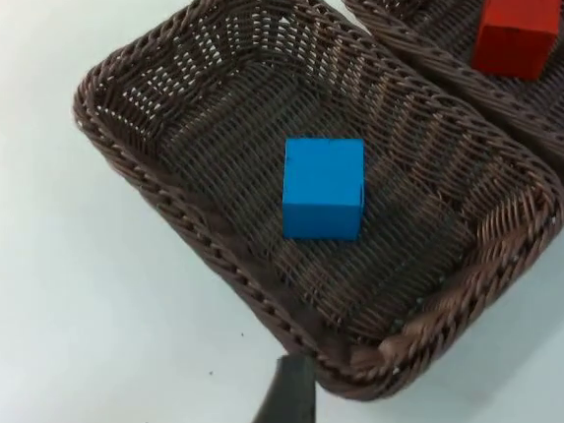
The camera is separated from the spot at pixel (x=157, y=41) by 0.43 meters.
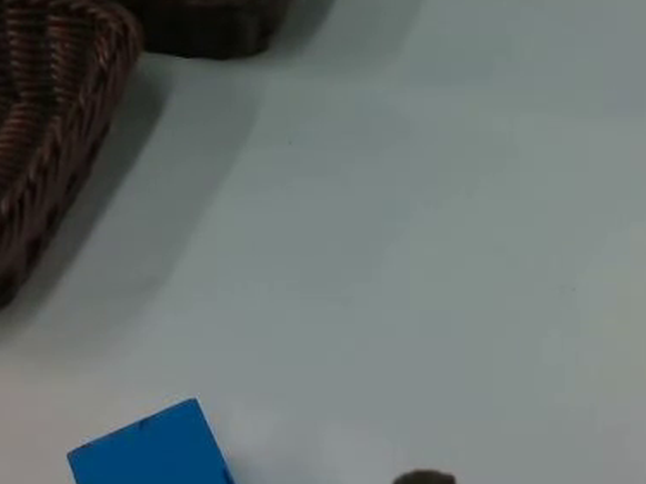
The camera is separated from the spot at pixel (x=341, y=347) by 0.47 meters.
